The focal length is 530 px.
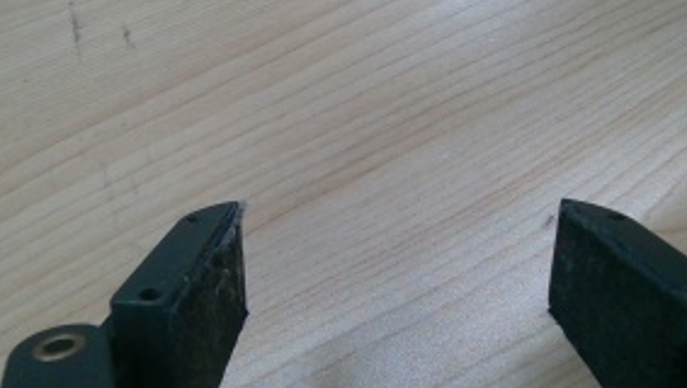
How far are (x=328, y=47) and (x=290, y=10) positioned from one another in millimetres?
28

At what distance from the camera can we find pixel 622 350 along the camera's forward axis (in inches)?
3.21

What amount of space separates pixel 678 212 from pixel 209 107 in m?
0.15

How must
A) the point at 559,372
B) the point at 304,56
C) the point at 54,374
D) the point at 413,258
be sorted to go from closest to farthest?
1. the point at 54,374
2. the point at 559,372
3. the point at 413,258
4. the point at 304,56

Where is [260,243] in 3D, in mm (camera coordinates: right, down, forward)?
(-25, 15, 161)

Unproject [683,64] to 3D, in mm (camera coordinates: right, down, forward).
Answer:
(110, -42, 170)

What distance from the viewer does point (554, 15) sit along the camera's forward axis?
0.620ft

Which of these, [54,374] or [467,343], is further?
[467,343]

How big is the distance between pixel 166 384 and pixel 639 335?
69 millimetres

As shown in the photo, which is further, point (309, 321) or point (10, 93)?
point (10, 93)

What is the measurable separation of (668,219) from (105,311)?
0.16 m

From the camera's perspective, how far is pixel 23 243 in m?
0.18

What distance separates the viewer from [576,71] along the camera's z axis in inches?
6.90

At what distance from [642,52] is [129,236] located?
0.18 metres

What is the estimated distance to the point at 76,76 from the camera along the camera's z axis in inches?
8.45

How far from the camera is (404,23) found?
0.655ft

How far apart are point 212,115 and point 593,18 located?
14.0 cm

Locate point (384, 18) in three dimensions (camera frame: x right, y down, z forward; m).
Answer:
(0.016, -0.067, 0.203)

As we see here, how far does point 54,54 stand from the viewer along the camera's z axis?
0.735 feet

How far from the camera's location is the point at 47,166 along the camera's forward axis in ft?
0.63

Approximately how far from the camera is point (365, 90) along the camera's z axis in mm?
186

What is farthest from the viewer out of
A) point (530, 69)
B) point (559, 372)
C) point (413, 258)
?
point (530, 69)

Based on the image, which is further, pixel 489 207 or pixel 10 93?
pixel 10 93
